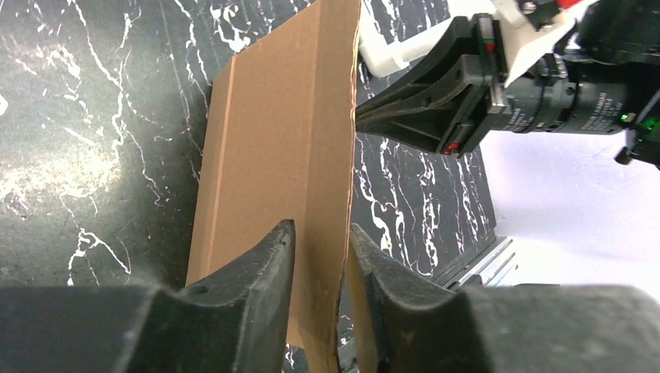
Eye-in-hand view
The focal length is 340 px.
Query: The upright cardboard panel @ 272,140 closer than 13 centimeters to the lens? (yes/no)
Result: no
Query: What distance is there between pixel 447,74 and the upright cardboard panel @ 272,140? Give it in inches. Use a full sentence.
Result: A straight line from pixel 447,74 to the upright cardboard panel @ 272,140 would be 5.4 inches long.
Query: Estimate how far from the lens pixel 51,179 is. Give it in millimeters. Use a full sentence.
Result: Along the camera's viewing axis, pixel 51,179 is 203 millimeters out.
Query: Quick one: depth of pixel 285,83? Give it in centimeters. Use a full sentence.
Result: In this image, the depth of pixel 285,83 is roughly 18.3 centimeters.
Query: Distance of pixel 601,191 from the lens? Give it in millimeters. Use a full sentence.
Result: From the viewpoint of this photo, pixel 601,191 is 586 millimeters away.
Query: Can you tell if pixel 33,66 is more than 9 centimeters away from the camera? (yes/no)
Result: yes
